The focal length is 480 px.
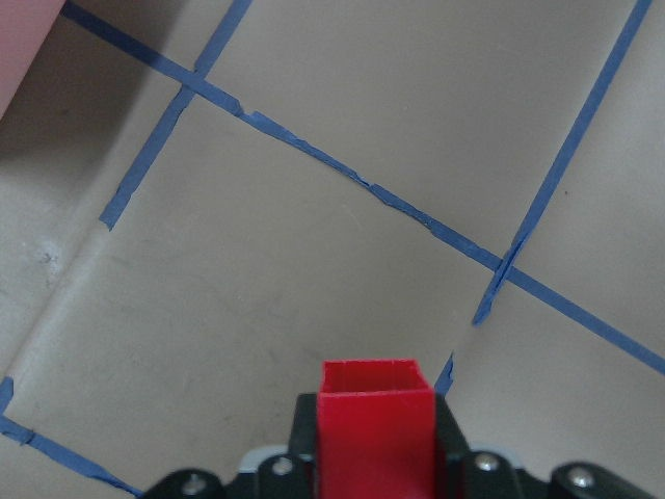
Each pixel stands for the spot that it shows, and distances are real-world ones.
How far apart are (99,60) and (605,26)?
0.338m

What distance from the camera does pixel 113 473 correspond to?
0.971 ft

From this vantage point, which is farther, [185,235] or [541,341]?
[541,341]

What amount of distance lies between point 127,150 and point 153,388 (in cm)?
14.8

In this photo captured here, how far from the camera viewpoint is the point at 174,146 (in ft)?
0.990

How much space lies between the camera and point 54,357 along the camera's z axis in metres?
0.292

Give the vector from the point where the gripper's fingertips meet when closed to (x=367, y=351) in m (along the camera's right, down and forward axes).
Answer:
(0.009, 0.009, 0.154)

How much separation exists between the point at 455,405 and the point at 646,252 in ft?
0.567

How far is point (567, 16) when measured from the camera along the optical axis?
0.332m

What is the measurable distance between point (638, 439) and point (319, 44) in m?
0.347

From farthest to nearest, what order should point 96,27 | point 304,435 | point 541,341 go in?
point 541,341 > point 96,27 > point 304,435

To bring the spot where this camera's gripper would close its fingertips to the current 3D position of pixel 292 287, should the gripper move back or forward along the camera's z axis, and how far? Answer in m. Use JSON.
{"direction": "forward", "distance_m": 0.148}

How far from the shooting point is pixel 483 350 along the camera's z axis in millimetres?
324

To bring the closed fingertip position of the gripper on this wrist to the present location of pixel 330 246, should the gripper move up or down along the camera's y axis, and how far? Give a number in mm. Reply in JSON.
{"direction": "up", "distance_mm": 59}

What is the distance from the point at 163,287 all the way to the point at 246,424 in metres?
0.101

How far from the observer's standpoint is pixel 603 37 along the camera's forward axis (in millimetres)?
334

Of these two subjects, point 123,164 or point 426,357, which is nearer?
point 123,164

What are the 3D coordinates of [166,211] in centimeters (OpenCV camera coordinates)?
(-10.4, -2.4, 30.1)

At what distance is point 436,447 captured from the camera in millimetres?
123

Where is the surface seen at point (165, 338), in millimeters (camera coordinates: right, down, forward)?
(-105, 55, 300)

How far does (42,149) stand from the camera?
293 mm

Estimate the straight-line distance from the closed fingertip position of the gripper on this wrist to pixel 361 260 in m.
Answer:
0.162

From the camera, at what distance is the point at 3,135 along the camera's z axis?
0.290m

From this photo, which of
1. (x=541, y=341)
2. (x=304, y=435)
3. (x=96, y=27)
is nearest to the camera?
(x=304, y=435)

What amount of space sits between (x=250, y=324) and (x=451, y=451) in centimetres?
20.5

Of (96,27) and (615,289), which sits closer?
(96,27)

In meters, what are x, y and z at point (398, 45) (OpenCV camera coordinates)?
(0.042, -0.135, 0.318)
